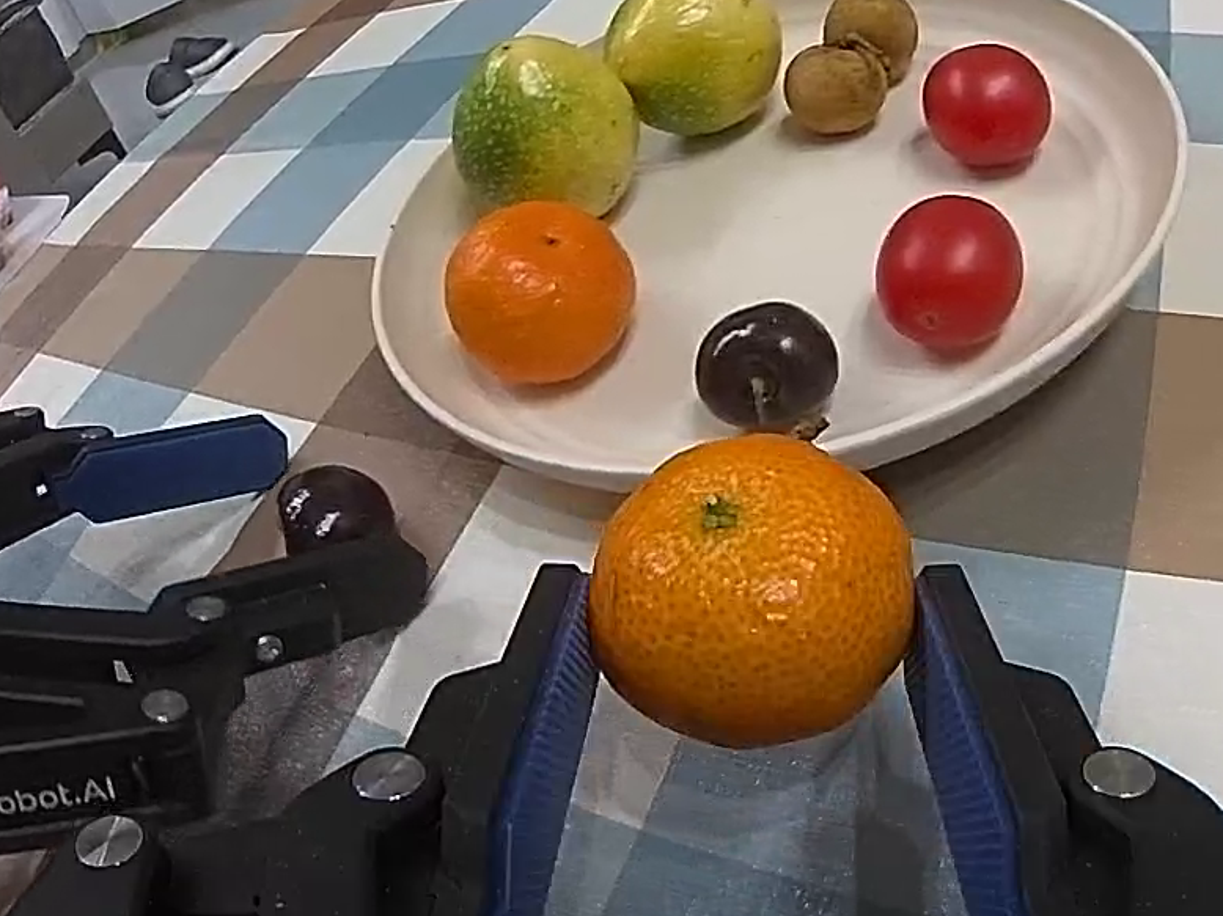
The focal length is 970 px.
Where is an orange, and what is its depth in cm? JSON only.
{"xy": [750, 586], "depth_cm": 10.7}
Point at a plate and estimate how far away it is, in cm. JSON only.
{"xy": [742, 217], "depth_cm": 24.6}
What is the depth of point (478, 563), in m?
0.190
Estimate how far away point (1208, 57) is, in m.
0.256
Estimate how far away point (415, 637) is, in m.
0.179
